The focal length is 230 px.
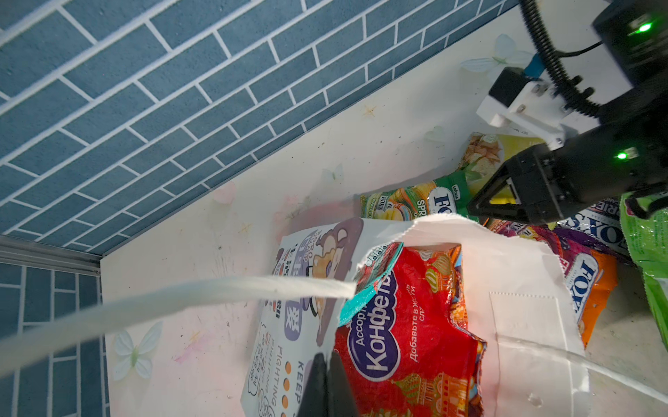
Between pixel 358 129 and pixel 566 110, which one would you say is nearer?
pixel 566 110

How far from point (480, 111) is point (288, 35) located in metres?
0.29

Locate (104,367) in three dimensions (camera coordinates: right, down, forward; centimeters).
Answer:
(-45.3, 26.6, 47.8)

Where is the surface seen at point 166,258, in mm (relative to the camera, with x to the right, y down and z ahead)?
(-324, 56, 479)

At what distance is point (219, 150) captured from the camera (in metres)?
0.47

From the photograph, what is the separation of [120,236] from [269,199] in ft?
1.21

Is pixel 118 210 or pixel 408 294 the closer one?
pixel 408 294

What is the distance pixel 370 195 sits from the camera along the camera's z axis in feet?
1.30

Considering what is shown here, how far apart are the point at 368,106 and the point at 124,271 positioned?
60.2 centimetres

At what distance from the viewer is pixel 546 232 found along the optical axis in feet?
1.02

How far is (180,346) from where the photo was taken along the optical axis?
1.355 ft

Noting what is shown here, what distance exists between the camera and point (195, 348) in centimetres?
40.5

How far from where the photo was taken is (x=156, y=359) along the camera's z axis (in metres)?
0.42

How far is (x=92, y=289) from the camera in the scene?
0.53 metres

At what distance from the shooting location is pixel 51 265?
1.535ft

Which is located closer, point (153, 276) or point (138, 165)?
point (138, 165)

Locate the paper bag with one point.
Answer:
[524,289]

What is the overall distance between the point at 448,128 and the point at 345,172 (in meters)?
0.20
